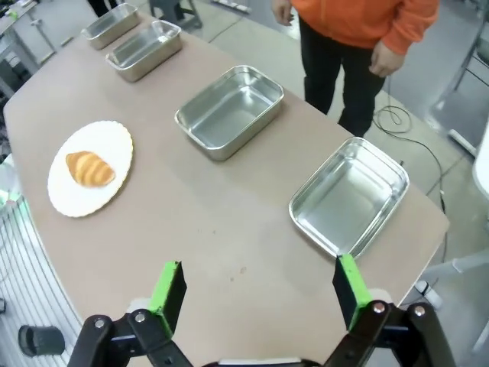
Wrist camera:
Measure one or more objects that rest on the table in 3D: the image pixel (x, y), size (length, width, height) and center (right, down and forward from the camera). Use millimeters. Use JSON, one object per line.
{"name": "rectangular metal tray", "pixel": [348, 201], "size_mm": [175, 135, 46], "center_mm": [170, 22, 412]}
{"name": "rectangular metal tray", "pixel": [221, 119], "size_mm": [189, 139, 51], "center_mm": [-21, -135, 502]}

